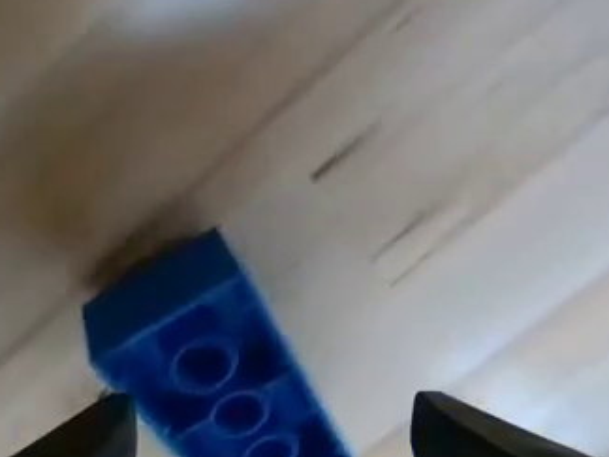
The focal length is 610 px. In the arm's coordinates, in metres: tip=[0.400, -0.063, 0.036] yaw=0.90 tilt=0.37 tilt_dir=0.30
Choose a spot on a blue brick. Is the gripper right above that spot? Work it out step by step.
Blue brick: pixel (217, 377)
Going straight down, the gripper lands at: (257, 370)
Offset right in the image: about -0.009 m
Offset up in the image: about 0.000 m
Image right, in the arm's axes = (cos(yaw), sin(yaw)) = (cos(0.90), sin(0.90)) = (0.622, 0.783)
Image up, in the arm's axes = (-sin(yaw), cos(yaw)) = (-0.783, 0.622)
Move = offset right * image right + offset up * image up = -0.009 * (0.622, 0.783) + 0.000 * (-0.783, 0.622) = (-0.006, -0.007) m
Goal = tip + move = (0.400, -0.063) + (-0.006, -0.007) = (0.394, -0.070) m
Distance to move = sqrt((-0.006)^2 + (-0.007)^2) = 0.009 m
Lined up (within 0.02 m)? 0.009 < 0.02, so yes
